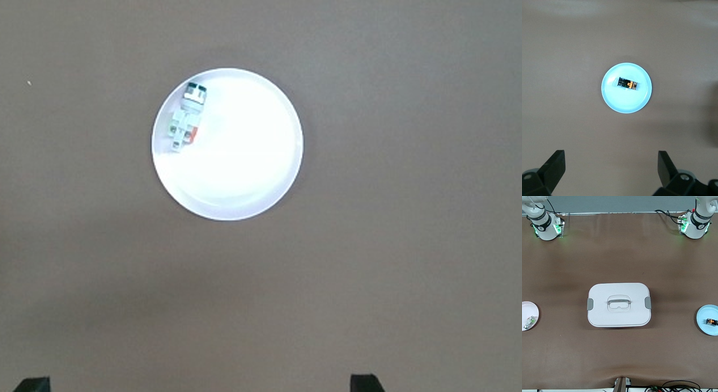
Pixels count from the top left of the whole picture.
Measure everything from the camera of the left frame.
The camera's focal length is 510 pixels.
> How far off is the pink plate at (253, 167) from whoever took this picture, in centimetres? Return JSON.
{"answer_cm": 63.3}
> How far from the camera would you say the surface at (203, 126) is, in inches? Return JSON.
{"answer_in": 24.6}
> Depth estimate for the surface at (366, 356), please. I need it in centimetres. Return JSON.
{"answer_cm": 67.5}
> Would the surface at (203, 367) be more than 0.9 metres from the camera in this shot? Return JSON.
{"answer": false}
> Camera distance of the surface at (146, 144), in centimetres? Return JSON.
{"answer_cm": 62.8}
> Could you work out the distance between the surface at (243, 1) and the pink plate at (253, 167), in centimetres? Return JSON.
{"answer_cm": 20.0}
